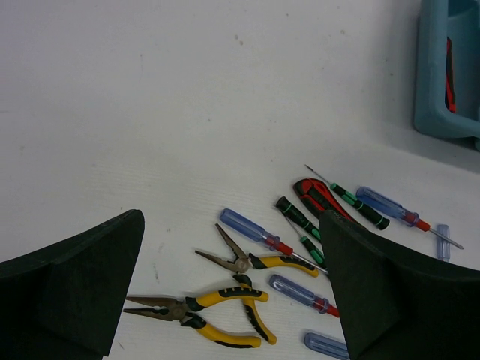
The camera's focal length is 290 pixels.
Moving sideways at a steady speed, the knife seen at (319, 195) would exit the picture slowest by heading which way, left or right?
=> Left
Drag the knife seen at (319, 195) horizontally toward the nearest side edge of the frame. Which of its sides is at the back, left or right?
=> Left
